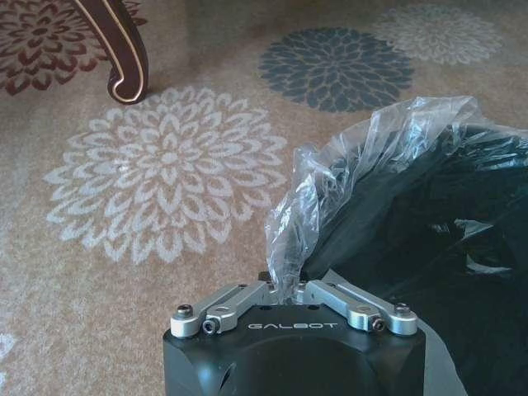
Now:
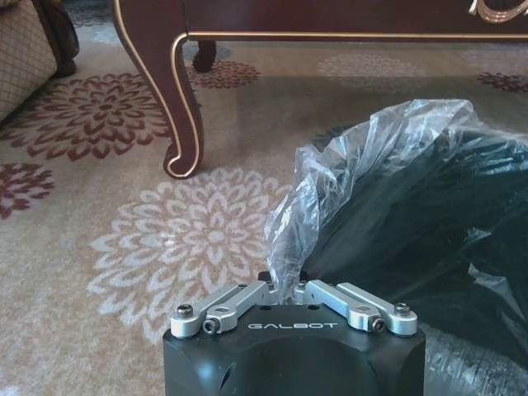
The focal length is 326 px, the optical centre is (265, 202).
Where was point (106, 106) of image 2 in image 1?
[41, 31]
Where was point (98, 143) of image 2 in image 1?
[37, 73]
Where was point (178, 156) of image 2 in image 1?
[121, 79]
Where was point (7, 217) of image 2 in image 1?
out of view
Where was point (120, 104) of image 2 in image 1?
[56, 26]
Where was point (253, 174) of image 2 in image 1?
[205, 91]
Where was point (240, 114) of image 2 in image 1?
[190, 27]
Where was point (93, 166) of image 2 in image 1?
[36, 98]
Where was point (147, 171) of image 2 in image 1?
[94, 98]
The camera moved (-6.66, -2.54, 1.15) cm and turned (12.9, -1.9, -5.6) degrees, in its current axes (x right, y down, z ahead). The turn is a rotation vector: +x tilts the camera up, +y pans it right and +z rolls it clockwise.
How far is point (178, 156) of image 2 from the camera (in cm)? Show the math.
Same point in image 1: (121, 79)
Lens distortion: small
With the camera's turn undone = (121, 79) rotated by (-12.9, 1.9, 5.6) degrees = (150, 147)
Disparity in x = 150 - 178 = -28 px
Pixels from centre = 150 - 265 = -115 px
Depth = (focal length * move right - pixels from centre * move ahead) / disparity = (326 * (-6.66) - (-115) * 1.15) / (-28) = (-2171.16 - (-132.25)) / (-28) = -2038.91 / (-28) = 72.8 cm
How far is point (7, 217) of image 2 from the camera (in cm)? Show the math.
Same point in image 1: out of view, so can't triangulate
Estimated depth: about 64.2 cm
